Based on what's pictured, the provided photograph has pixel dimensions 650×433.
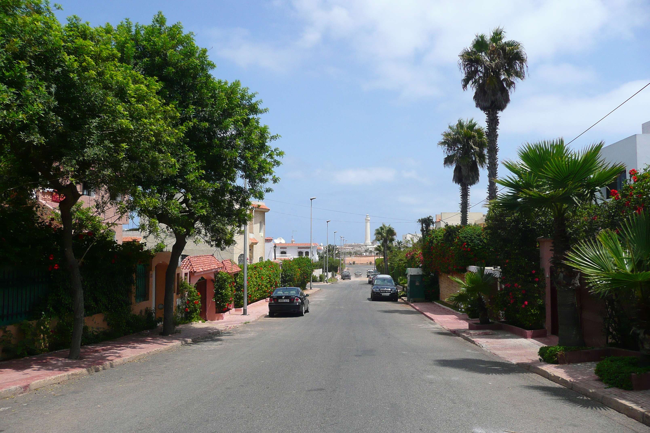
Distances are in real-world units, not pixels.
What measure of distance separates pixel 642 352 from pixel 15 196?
44.0 ft

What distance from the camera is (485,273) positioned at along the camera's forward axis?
17.9m

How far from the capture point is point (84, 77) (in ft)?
30.0

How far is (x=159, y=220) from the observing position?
45.8 ft

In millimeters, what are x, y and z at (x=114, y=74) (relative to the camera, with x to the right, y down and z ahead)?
(-4285, -2886, 9695)

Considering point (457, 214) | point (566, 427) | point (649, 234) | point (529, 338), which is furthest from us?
point (457, 214)

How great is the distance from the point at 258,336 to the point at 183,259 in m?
9.01

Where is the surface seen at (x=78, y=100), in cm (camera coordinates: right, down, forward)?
(-477, -225, 923)

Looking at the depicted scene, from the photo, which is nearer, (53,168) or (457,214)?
(53,168)

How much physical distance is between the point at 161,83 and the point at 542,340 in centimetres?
1326

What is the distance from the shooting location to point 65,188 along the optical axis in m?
10.2

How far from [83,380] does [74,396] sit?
1.50m

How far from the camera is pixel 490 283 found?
17.3 metres

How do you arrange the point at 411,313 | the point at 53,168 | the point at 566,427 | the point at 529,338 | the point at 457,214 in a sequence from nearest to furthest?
1. the point at 566,427
2. the point at 53,168
3. the point at 529,338
4. the point at 411,313
5. the point at 457,214

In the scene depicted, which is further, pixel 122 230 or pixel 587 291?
pixel 122 230

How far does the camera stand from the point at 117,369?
416 inches

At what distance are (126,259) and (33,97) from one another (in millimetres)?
7812

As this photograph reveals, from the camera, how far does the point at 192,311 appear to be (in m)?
20.8

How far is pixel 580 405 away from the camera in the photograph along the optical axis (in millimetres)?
7398

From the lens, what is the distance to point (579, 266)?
28.3 feet

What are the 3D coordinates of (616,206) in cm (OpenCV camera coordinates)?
(671, -23, 1095)

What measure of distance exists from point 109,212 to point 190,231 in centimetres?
1009

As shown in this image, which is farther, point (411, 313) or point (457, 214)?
point (457, 214)
